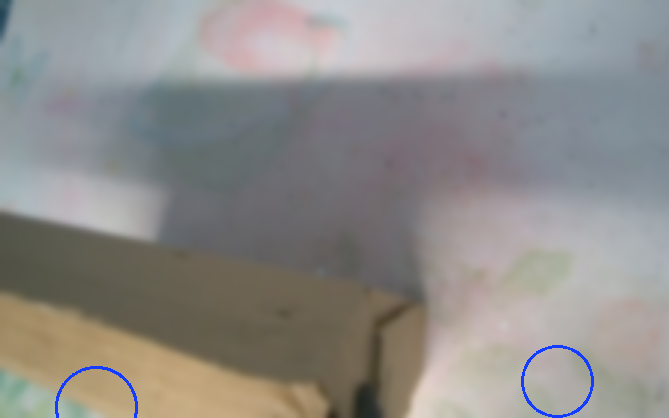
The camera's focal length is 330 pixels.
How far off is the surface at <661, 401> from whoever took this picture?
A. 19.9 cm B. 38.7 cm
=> A
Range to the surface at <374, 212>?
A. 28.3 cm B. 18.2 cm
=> A
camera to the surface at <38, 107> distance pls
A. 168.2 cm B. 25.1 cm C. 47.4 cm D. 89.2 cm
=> C
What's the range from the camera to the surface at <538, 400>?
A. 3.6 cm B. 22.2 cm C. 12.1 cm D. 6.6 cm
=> B
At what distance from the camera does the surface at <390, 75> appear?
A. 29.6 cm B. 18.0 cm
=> A
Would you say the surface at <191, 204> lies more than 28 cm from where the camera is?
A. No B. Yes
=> B
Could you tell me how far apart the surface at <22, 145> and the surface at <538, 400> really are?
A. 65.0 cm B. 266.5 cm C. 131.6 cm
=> A
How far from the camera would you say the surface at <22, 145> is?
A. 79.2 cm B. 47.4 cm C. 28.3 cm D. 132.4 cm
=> B
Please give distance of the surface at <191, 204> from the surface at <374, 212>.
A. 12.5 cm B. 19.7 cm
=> B
